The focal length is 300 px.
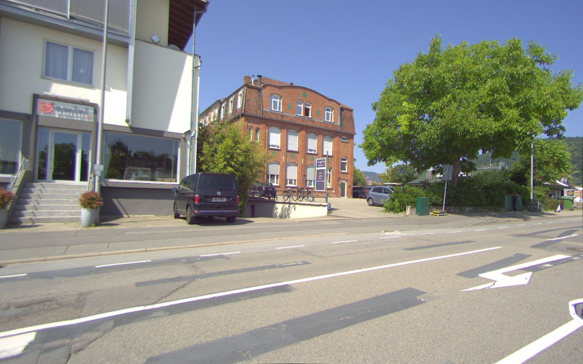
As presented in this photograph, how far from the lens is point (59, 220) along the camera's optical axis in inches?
415

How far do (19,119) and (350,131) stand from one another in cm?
3618

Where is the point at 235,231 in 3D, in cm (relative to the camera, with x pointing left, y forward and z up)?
(208, 1066, -164)

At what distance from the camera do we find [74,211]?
11002 mm

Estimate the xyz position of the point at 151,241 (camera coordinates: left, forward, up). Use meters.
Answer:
(4.16, 8.75, -1.60)

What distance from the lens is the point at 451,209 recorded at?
20267mm

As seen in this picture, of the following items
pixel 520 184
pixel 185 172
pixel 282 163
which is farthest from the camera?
pixel 282 163

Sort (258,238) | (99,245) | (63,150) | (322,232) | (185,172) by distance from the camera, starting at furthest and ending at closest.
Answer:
1. (63,150)
2. (185,172)
3. (322,232)
4. (258,238)
5. (99,245)

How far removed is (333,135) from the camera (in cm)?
4106

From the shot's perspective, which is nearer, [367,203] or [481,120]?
[481,120]

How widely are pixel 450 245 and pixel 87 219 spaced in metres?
11.6

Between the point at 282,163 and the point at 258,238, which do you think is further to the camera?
the point at 282,163

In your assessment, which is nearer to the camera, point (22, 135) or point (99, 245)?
point (99, 245)

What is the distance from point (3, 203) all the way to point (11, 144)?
5.16 m

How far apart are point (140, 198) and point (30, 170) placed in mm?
4267

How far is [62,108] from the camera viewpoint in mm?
12950

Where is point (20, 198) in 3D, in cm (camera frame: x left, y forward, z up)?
(992, 1085, -51)

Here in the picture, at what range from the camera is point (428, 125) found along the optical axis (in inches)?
713

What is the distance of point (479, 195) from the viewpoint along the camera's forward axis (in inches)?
862

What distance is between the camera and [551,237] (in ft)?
34.7

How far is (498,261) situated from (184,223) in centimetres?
1045

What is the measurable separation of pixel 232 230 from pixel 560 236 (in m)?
12.0

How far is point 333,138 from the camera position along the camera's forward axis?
41.0 m
